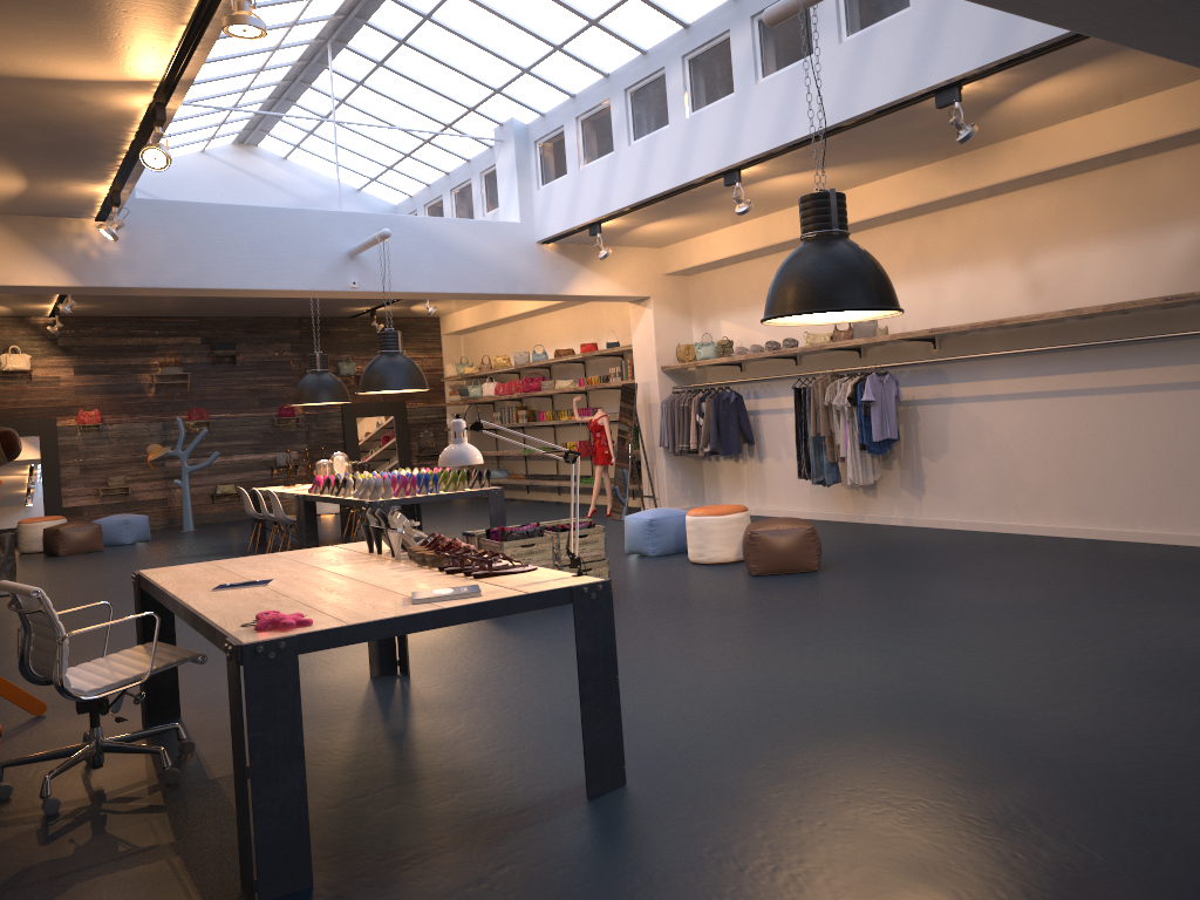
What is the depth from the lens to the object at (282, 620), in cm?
320.8
